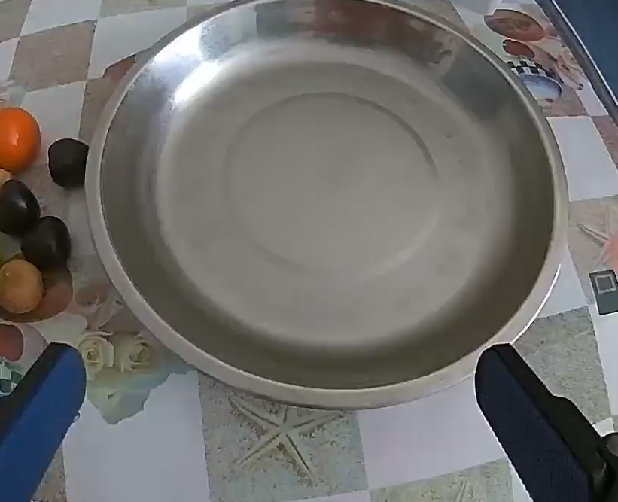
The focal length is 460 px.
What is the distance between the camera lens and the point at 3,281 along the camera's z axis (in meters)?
0.18

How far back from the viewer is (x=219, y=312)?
0.657 ft

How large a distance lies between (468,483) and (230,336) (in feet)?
0.41

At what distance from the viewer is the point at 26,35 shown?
268 mm

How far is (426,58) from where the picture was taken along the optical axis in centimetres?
25.3

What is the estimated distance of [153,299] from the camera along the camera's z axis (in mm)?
176

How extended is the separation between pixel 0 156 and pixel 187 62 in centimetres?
11.7

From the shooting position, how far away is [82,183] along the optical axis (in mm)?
225

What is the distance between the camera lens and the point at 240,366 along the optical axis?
0.17 m

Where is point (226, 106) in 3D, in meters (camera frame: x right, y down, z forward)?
(-0.045, -0.080, 0.246)

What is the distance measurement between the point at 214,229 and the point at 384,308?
0.288 feet

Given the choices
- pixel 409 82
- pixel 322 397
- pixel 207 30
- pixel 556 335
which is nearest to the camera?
pixel 322 397

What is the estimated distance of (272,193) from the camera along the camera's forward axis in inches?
8.99

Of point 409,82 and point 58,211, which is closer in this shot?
point 58,211

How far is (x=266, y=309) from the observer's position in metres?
0.20

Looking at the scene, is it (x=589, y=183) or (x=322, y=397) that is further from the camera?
(x=589, y=183)

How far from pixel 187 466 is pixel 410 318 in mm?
118

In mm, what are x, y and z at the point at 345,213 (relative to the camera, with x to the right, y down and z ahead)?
(18, -18, 226)

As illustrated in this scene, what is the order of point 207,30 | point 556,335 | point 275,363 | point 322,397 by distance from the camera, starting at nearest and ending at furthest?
1. point 322,397
2. point 275,363
3. point 556,335
4. point 207,30

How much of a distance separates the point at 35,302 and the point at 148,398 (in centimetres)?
7.0

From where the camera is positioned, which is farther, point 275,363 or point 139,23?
point 139,23

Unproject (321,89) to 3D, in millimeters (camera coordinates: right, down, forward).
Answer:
(8, -93, 256)

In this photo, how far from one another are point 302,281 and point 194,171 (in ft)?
0.26
